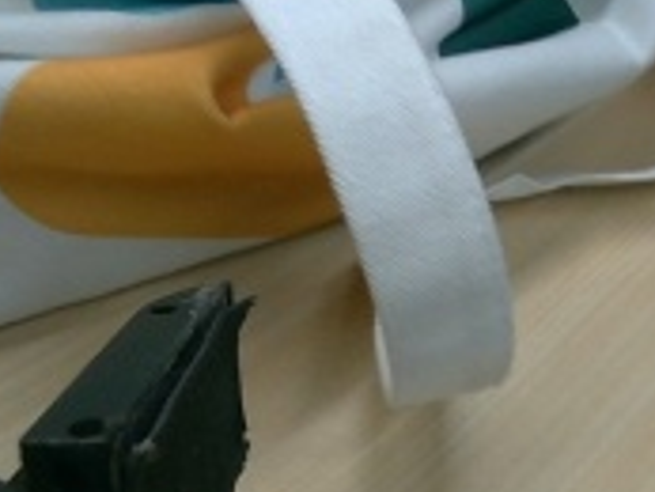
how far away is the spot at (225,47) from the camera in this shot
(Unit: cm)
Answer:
16.8
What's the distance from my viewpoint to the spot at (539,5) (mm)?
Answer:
221
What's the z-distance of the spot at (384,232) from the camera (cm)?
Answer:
13.1
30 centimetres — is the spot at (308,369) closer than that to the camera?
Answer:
yes
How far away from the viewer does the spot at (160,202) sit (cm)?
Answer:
20.1
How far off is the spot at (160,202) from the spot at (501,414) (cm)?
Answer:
9.9
